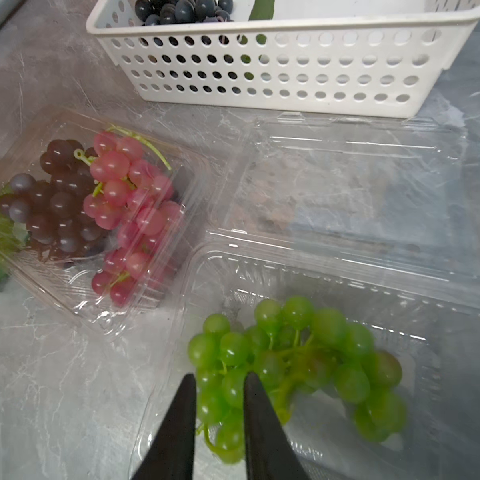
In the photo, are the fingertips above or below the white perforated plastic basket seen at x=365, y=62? In the photo, the fingertips are below the white perforated plastic basket seen at x=365, y=62.
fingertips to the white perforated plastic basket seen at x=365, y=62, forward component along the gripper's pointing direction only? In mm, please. The white perforated plastic basket seen at x=365, y=62 is 148 millimeters ahead.
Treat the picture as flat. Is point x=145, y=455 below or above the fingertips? In the picture, point x=145, y=455 is below the fingertips.
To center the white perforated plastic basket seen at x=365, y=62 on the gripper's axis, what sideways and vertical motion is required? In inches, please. Aligning the claw with the white perforated plastic basket seen at x=365, y=62 in the gripper's own frame takes 3.8 inches to the right and 4.1 inches up.
